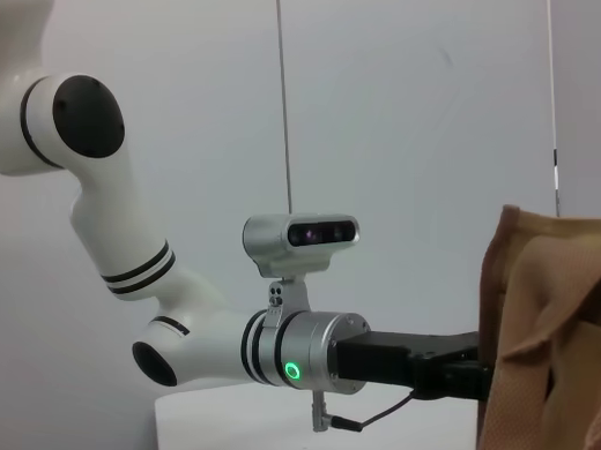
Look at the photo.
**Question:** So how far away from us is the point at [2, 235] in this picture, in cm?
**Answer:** 81.6 cm.

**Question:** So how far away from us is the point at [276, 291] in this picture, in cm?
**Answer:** 59.6 cm.

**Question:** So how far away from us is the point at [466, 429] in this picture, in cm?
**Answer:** 72.8 cm.

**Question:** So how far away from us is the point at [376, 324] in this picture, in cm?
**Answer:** 97.1 cm.

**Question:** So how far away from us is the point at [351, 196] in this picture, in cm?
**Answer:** 95.6 cm.

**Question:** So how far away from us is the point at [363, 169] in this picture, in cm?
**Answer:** 95.8 cm.

